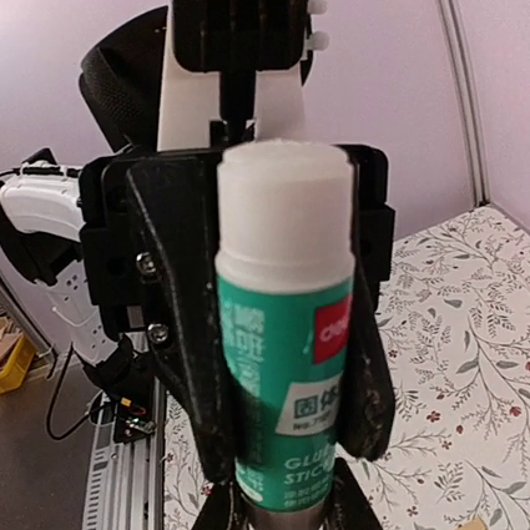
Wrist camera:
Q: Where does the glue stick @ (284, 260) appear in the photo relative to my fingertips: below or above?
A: Above
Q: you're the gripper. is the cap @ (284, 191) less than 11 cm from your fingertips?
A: Yes
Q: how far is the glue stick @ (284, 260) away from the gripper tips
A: 6.7 cm
